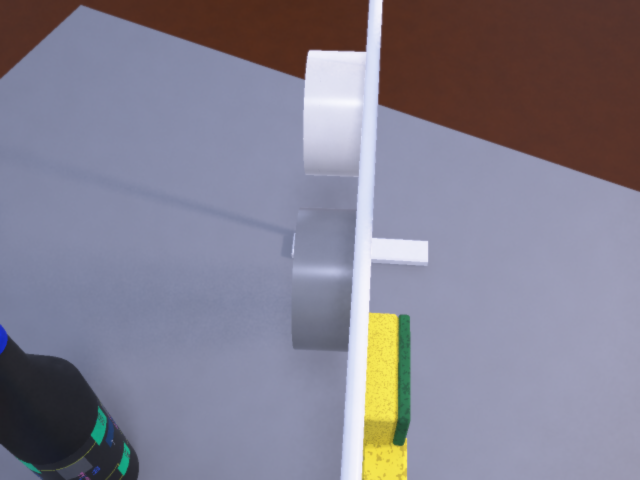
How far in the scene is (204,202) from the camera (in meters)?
0.885

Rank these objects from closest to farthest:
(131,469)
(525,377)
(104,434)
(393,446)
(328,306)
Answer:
(393,446) < (328,306) < (104,434) < (131,469) < (525,377)

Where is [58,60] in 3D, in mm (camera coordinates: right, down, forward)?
(-388, -267, 1041)

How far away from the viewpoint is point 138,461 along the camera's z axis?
2.288ft

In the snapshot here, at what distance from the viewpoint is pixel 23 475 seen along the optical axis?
0.692 m

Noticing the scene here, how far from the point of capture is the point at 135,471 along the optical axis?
2.233ft

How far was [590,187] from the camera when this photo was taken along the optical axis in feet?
2.924

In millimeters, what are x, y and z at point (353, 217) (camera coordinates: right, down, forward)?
(25, -17, 517)

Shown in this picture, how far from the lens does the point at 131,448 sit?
67.9 centimetres

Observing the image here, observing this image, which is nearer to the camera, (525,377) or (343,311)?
(343,311)

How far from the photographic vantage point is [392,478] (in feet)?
1.165

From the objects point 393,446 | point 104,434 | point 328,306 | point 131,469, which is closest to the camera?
point 393,446

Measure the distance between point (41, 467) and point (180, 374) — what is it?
0.699 ft

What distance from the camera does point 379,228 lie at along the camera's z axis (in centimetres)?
85.8

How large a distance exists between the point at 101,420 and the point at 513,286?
47.4 cm

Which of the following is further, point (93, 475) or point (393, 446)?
point (93, 475)

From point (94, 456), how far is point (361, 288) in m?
0.340

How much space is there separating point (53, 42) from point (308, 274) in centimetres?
76.9

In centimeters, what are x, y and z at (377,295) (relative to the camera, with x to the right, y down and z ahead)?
(6.6, 6.4, 80.4)

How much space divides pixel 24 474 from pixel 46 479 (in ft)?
0.426

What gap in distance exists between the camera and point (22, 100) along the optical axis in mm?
993

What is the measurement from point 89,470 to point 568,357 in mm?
496

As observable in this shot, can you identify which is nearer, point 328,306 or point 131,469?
point 328,306
